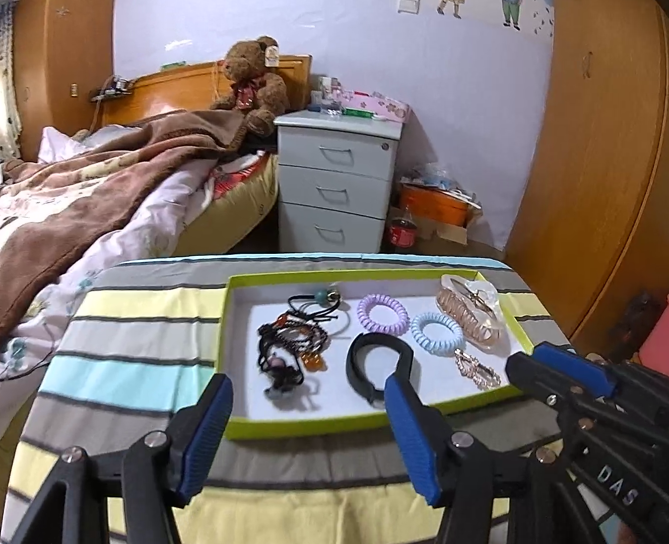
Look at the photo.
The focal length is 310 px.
Between point x=229, y=373 and point x=417, y=273, the one more in the foreground is point x=229, y=373.
Between point x=308, y=71 and point x=155, y=415, the one more in the foreground is point x=155, y=415.
Between point x=139, y=73 and point x=380, y=492, the one more in the foreground is point x=380, y=492.
The estimated depth of point x=399, y=485 from the camera is 0.168m.
Going straight from point x=380, y=492 to point x=308, y=71 covers 1.425m.
From point x=155, y=415 to point x=399, y=485 it is 0.188m.
The vector from point x=139, y=73 to point x=229, y=373 has a length of 2.105m.
